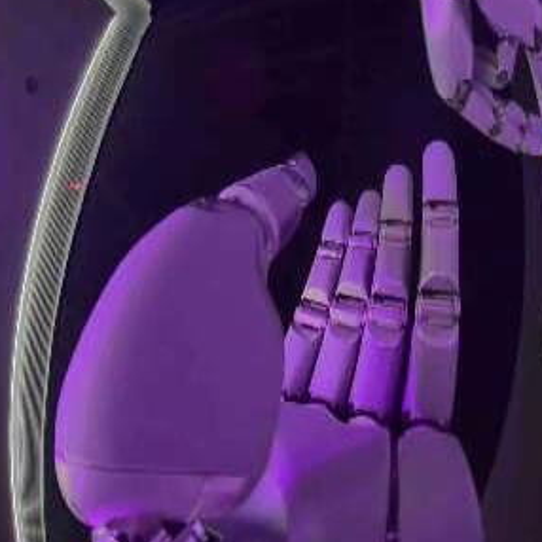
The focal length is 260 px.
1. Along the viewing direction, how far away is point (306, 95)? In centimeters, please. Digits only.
68.7
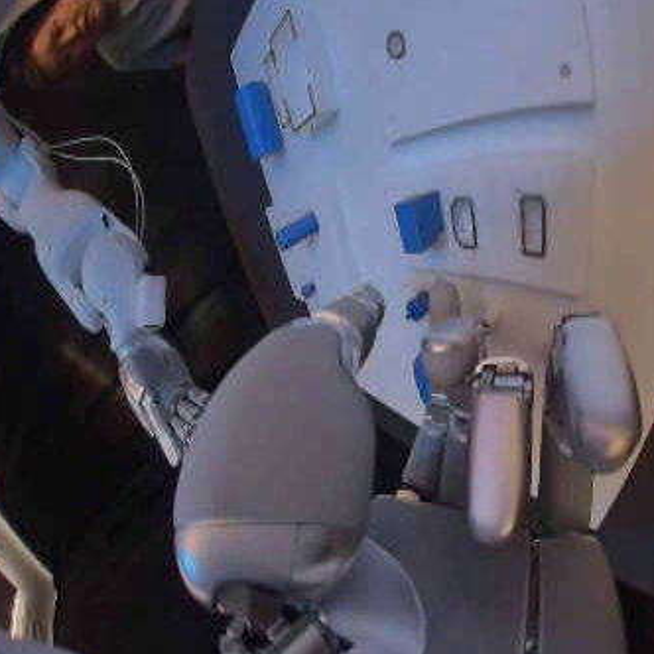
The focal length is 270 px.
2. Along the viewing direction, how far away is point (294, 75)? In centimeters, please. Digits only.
16.6
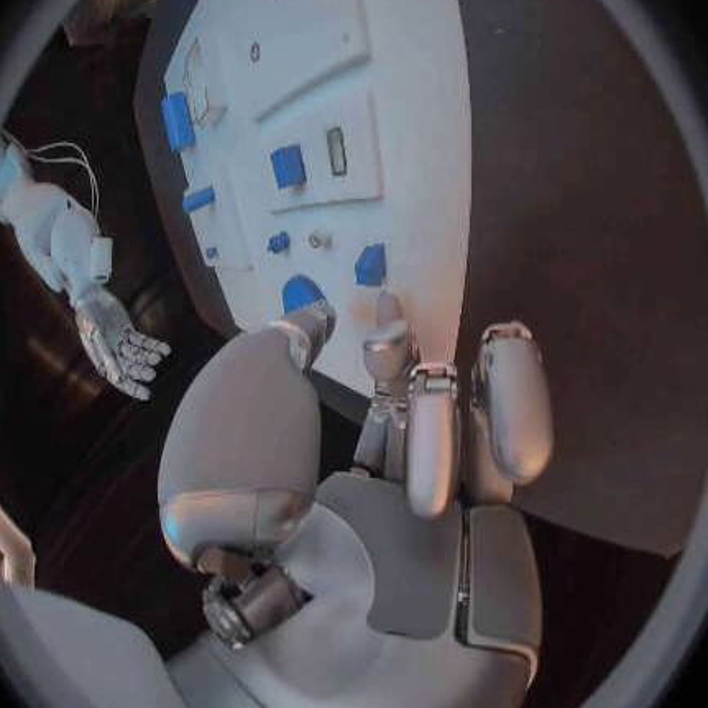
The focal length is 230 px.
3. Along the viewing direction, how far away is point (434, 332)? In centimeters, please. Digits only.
15.9
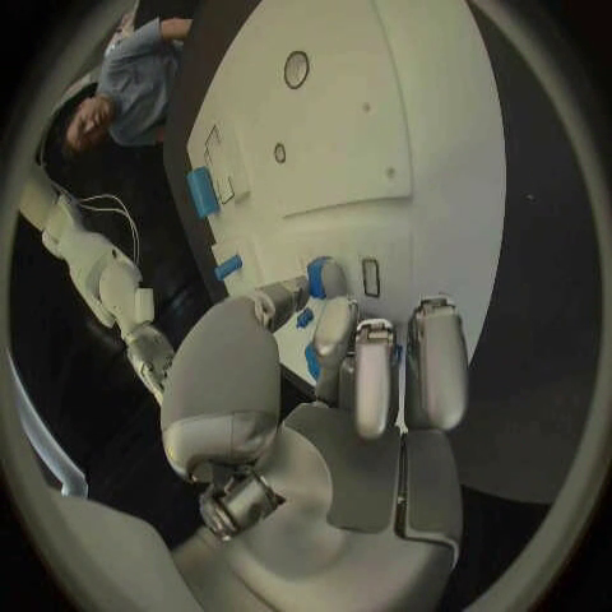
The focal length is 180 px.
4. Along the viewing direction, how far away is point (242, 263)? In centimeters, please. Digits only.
23.7
